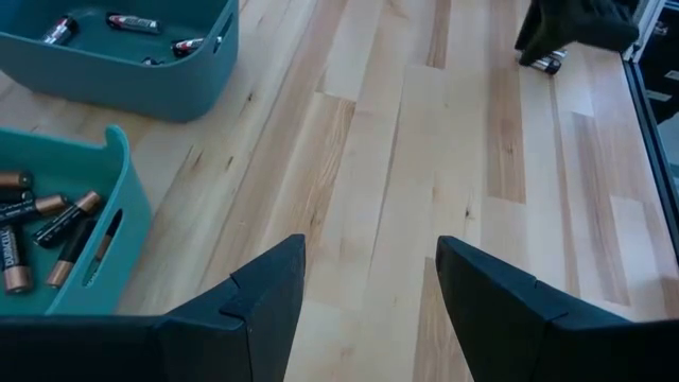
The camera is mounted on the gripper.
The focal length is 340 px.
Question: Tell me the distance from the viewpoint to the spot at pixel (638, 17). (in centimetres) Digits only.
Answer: 44.2

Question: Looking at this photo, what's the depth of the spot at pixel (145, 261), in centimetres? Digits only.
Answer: 25.3

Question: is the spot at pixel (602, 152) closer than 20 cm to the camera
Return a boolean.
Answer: False

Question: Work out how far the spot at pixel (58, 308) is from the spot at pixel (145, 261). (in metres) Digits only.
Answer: 0.090

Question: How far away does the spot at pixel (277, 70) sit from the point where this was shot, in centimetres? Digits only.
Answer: 36.1

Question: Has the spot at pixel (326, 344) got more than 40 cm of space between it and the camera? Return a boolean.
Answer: False

